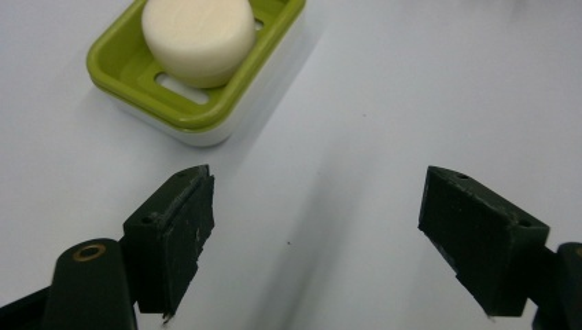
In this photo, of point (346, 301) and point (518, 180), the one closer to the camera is point (346, 301).
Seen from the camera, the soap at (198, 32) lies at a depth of 0.164 m.
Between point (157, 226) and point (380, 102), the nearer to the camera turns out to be point (157, 226).
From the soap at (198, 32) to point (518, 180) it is 0.213 m.
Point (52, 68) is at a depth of 0.212 m.
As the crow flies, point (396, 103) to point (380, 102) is 0.010 m.
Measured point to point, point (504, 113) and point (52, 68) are 0.320 m apart.
